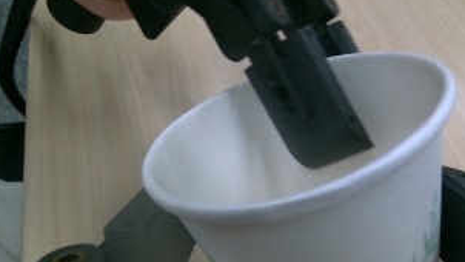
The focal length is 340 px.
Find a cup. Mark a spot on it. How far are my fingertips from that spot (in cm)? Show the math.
Where the fingertips would meet: at (309, 184), depth ~ 11.2 cm
Cup: at (317, 238), depth ~ 5.3 cm
Ahead = object depth - fingertip depth = 5.3 - 11.2 = -5.9 cm
Right of the fingertips ~ -0.3 cm
Down from the fingertips ~ 0.5 cm
Total distance = sqrt(ahead**2 + right**2 + down**2) = sqrt((-5.9)**2 + (-0.3)**2 + 0.5**2) = 5.9 cm
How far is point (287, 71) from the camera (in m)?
0.081
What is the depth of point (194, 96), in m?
0.221
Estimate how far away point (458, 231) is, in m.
0.082
